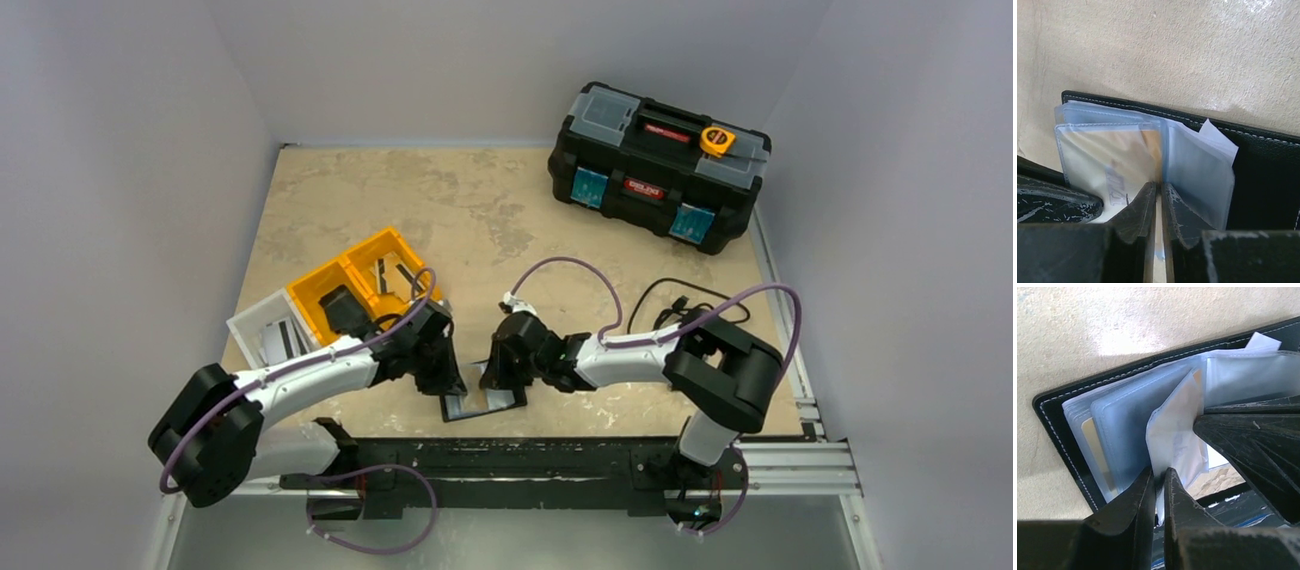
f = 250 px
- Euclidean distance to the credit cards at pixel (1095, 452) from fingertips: 0.04 m.
